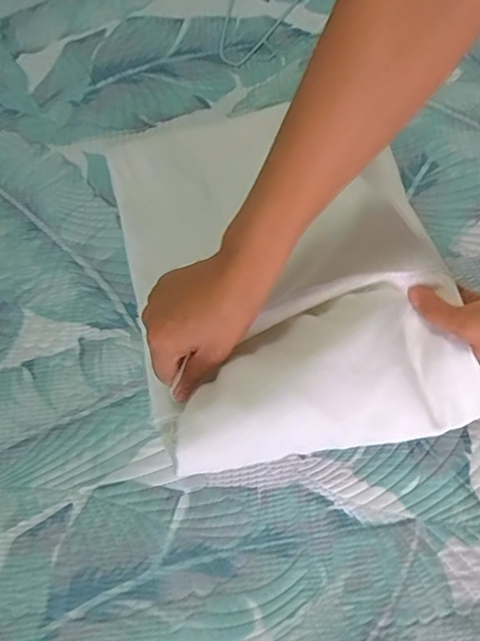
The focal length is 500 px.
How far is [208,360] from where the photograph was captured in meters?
0.370

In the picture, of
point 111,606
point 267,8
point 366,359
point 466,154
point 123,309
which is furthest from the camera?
point 267,8

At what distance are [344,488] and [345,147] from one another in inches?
11.59

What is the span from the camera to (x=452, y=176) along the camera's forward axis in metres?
0.553

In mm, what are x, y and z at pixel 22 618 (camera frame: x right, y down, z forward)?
(-181, 247, 417)

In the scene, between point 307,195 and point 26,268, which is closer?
point 307,195

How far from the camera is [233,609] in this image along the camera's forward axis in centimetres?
41.5

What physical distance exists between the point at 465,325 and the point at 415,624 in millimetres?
253

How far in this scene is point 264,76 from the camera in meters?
0.588

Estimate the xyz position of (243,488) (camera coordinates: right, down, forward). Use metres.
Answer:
(0.003, 0.150, 0.448)

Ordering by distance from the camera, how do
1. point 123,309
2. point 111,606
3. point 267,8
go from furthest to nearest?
point 267,8 → point 123,309 → point 111,606

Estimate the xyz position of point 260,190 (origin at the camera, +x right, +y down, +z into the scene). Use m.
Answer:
(0.014, -0.086, 0.327)

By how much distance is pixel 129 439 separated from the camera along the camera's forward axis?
18.14 inches

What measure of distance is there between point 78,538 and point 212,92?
497mm

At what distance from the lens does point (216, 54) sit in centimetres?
60.4

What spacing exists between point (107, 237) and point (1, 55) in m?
0.293

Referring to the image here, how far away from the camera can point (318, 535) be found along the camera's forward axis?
0.434 m

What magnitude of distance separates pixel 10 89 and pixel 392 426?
1.878 feet

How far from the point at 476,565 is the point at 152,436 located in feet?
0.987

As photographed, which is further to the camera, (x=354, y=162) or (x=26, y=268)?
(x=26, y=268)

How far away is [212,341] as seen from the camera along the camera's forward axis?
0.357 meters

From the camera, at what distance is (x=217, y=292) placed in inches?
13.57
